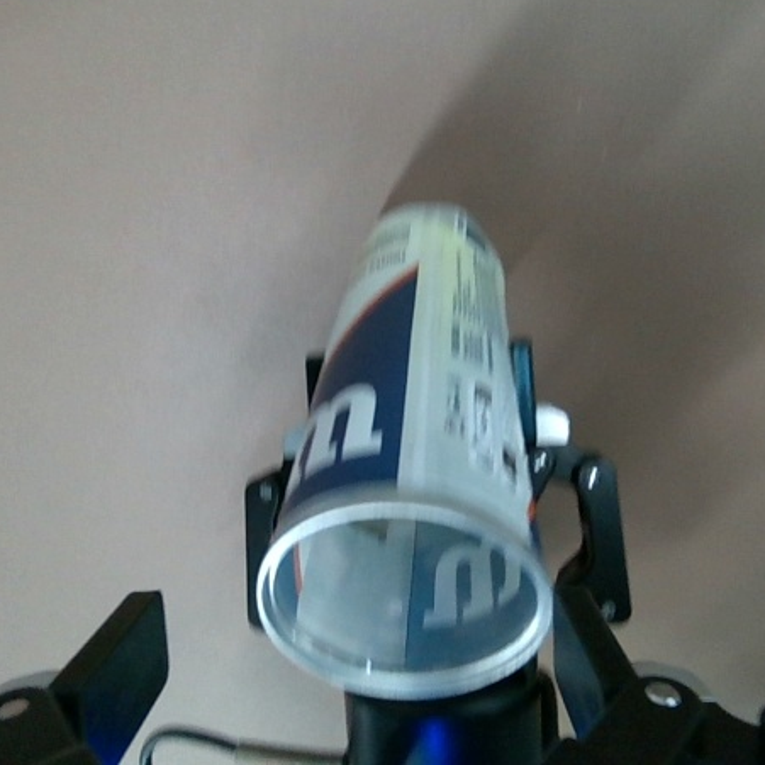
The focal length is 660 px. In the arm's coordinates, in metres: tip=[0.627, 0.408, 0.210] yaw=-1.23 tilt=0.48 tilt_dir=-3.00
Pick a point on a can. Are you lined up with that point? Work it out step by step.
Can: pixel (418, 462)
Spot straight below the gripper: (418, 249)
Gap right in the picture ≈ 0.012 m
Gap up in the picture ≈ 0.018 m (measured in the arm's xy plane; from this camera angle, the point appears below the landing spot)
Picture right, in the arm's axes = (cos(yaw), sin(yaw)) = (cos(-1.23), sin(-1.23)) = (0.334, -0.942)
Picture up, in the arm's axes = (-sin(yaw), cos(yaw)) = (0.942, 0.334)
Move = gap right · picture right + gap up · picture up = 0.012 · (0.334, -0.942) + 0.018 · (0.942, 0.334) = (0.021, -0.005) m
Target = tip + move = (0.627, 0.408) + (0.021, -0.005) = (0.648, 0.403) m
Distance to move = √(0.021² + (-0.005)²) = 0.022 m
Lined up (within 0.02 m)? 0.022 ≥ 0.02, so no
